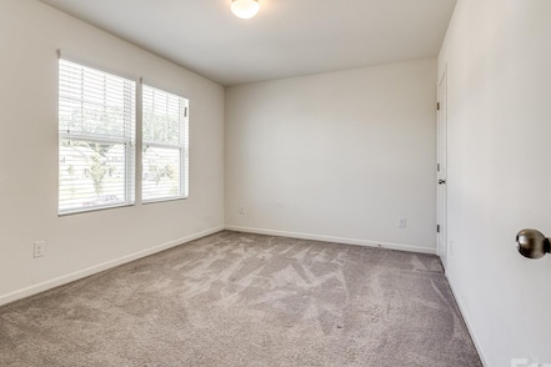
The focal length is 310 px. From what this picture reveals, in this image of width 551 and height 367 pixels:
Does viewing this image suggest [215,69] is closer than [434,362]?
No

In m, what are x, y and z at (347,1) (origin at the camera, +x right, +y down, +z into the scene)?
(0.59, -1.53, 2.64)

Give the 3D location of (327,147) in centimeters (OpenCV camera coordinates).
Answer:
(73, -53, 465)

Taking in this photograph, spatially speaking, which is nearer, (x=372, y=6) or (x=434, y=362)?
(x=434, y=362)

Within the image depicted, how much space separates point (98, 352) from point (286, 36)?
125 inches

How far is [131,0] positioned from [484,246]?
121 inches

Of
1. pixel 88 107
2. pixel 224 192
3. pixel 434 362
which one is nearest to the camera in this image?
pixel 434 362

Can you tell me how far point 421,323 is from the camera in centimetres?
236

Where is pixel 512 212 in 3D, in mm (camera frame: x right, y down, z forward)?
(978, 116, 1453)

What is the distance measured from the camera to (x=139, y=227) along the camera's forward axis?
3526mm

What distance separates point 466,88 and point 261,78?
10.0 feet

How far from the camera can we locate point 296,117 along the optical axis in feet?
15.7

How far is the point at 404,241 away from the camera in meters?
4.35

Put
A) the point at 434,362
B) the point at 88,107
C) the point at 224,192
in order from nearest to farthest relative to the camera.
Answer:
the point at 434,362
the point at 88,107
the point at 224,192

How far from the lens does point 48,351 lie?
69.2 inches

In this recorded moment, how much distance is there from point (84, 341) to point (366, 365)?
66.0 inches

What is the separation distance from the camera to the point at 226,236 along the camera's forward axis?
15.7 ft

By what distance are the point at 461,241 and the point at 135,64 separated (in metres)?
3.59

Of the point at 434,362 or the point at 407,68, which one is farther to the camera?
the point at 407,68

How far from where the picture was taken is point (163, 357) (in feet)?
5.88

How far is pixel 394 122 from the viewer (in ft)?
14.1

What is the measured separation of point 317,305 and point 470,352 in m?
0.97

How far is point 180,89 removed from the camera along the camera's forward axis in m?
4.12
